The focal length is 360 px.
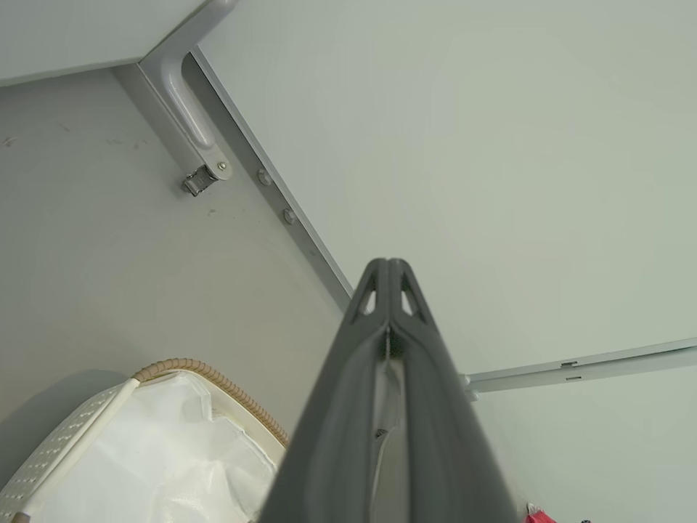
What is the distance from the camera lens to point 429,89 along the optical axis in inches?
21.47

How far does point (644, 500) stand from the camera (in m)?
1.010

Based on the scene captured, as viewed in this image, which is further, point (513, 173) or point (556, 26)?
point (513, 173)

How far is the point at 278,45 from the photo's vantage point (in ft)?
1.882

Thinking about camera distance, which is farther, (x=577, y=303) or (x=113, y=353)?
(x=577, y=303)

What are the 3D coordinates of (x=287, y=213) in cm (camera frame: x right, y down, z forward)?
(-13.9, -11.2, 82.8)

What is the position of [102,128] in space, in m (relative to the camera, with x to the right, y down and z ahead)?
(-0.359, -0.196, 0.527)

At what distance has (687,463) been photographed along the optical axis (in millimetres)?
872

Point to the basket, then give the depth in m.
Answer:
[59, 449], 0.287 m

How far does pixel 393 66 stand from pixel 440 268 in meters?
0.400

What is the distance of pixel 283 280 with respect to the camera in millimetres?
768

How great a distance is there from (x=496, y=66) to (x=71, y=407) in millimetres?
712

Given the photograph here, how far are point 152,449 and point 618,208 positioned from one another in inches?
30.34

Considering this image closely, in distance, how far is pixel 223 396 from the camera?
0.427 meters

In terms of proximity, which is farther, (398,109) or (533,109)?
(398,109)

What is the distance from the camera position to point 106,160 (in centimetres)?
52.3

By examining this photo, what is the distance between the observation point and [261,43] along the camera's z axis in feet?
1.905

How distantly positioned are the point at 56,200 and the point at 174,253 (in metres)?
0.165
